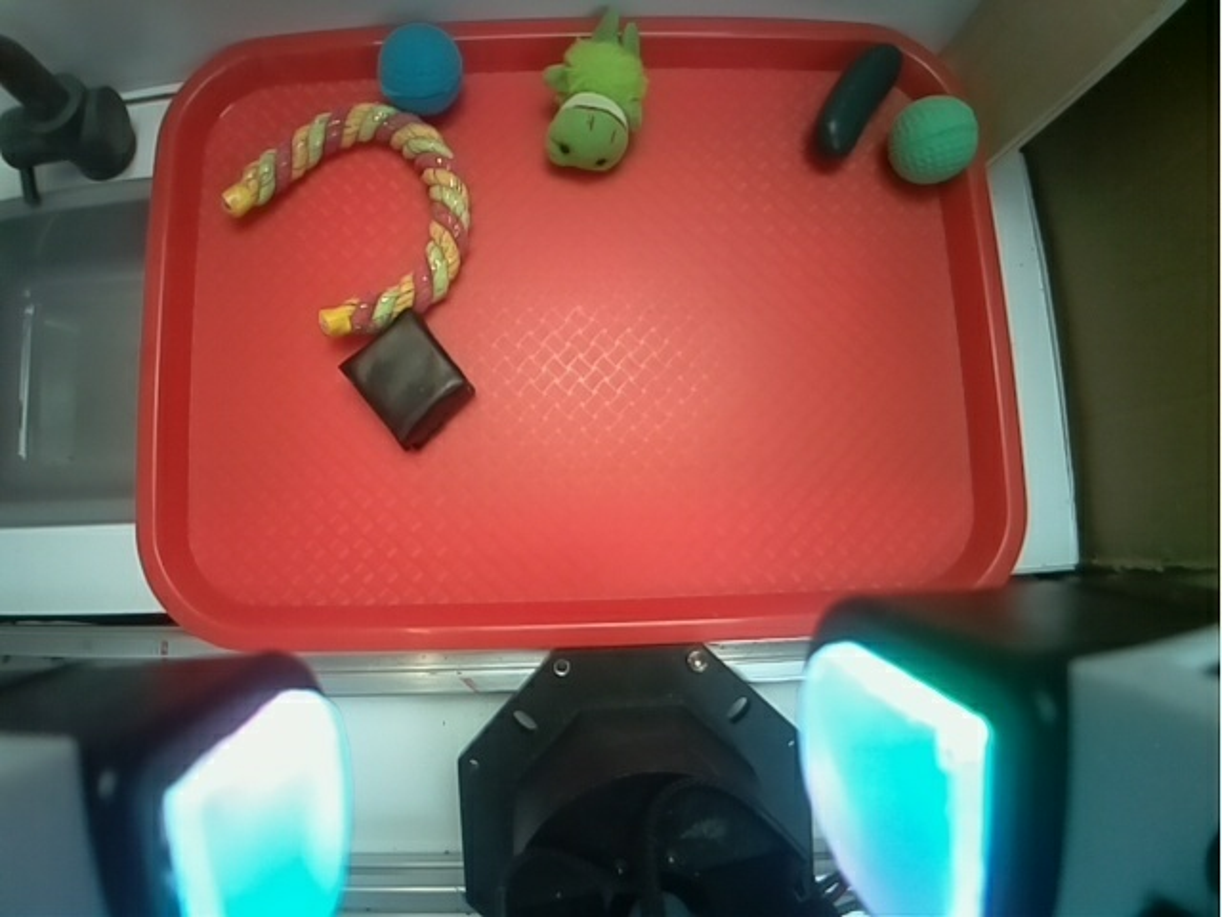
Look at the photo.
(1) Measure the straight-line distance from the blue knitted ball at (422, 69) to the black block at (405, 379). Answer in a sentence.
Solution: The estimated distance from the black block to the blue knitted ball at (422, 69) is 144 mm.
(2) Measure the width of the black block from the image. Answer in a sentence.
Solution: The black block is approximately 42 mm in width.
(3) Width of the green ball at (934, 140) greater than 20 mm? Return a boolean.
Solution: True
